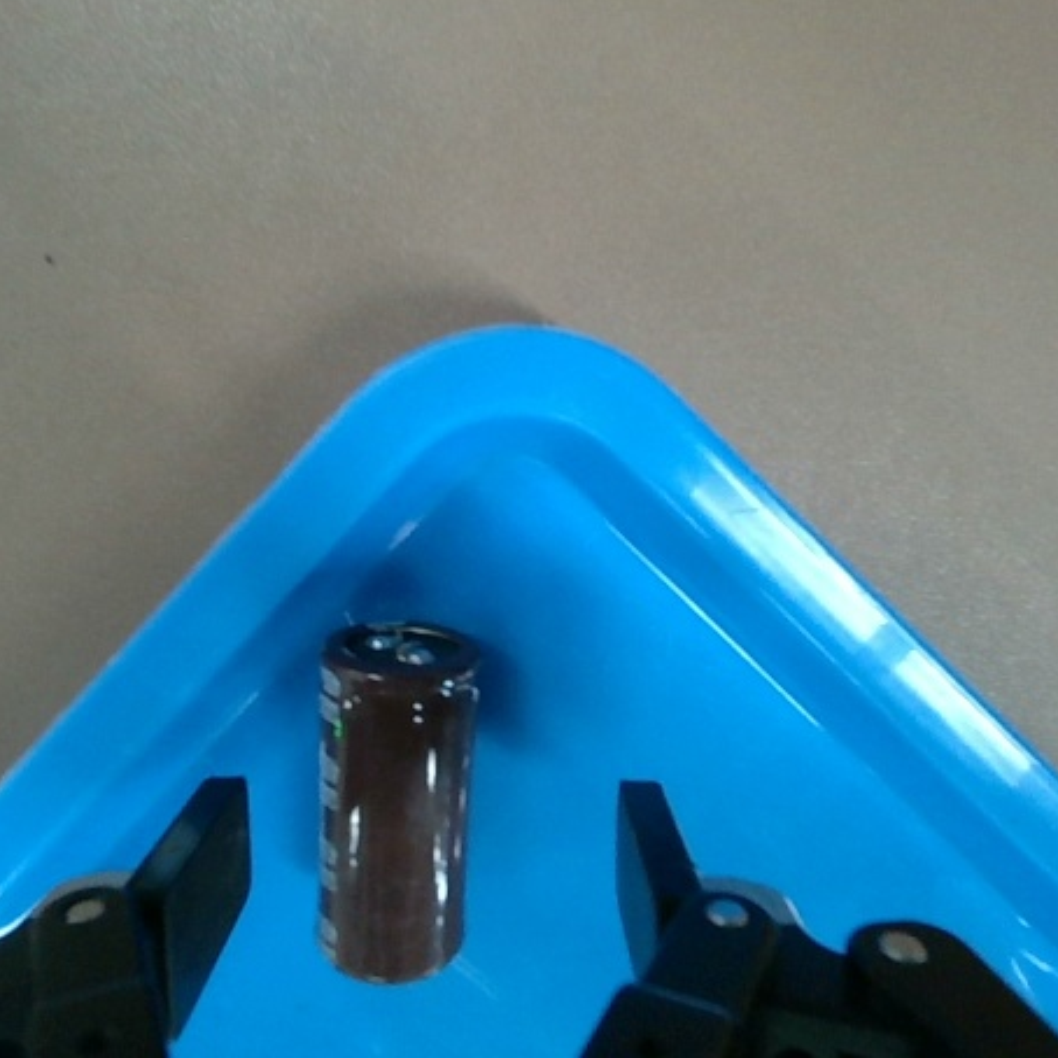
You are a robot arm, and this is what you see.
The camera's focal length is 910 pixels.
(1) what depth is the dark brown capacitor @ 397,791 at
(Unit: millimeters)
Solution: 158 millimeters
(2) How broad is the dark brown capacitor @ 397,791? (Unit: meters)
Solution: 0.027 meters
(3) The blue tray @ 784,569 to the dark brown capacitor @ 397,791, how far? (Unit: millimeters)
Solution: 76 millimeters
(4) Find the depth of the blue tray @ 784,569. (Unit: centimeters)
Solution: 14.8 centimeters
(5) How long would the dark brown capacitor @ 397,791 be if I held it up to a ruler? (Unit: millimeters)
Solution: 66 millimeters
